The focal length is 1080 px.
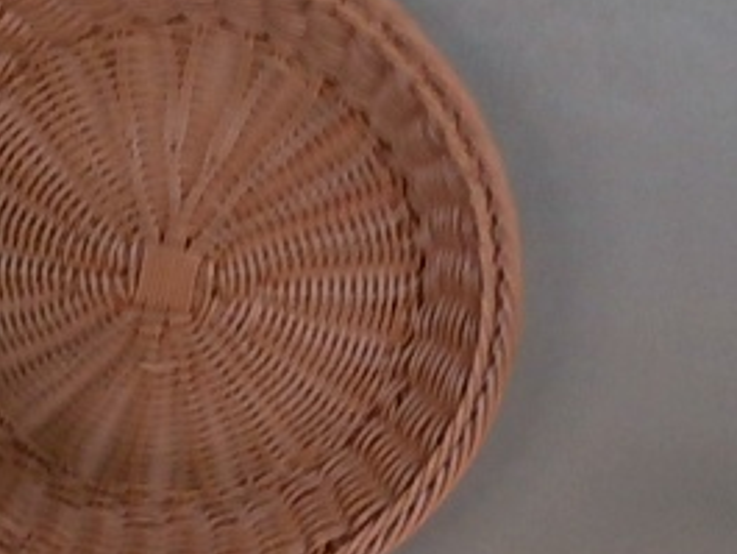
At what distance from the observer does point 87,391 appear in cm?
48.1

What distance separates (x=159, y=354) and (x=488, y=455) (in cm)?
16.1

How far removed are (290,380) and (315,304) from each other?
3.7 cm

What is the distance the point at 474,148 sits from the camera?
428mm

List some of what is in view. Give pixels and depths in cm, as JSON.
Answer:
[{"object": "basket", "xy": [168, 263], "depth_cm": 47.1}]

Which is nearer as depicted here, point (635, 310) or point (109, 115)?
point (109, 115)

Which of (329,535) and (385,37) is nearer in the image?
(385,37)

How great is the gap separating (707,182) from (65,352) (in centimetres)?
29.5

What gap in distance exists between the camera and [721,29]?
48.4 cm

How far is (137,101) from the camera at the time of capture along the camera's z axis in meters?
0.460

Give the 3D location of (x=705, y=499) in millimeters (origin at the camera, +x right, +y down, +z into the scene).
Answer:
(159, 106, 522)

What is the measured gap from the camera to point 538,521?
0.519 metres

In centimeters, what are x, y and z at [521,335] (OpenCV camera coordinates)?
(6.9, 2.7, 50.2)

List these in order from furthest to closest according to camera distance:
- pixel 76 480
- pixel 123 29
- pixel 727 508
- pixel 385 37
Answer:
pixel 727 508, pixel 76 480, pixel 123 29, pixel 385 37

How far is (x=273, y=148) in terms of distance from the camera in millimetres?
466

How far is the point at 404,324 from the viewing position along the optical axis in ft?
1.584

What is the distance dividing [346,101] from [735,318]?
0.203 meters

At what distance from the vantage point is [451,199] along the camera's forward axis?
45.0 cm
